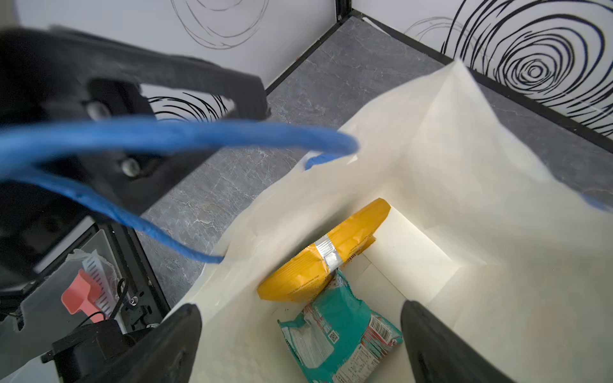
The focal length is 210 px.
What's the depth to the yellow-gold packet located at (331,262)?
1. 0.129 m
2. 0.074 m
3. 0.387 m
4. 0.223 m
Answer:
4
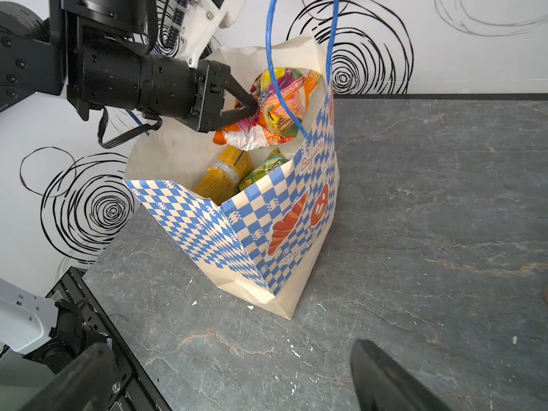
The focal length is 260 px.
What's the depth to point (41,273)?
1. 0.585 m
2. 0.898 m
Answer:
1
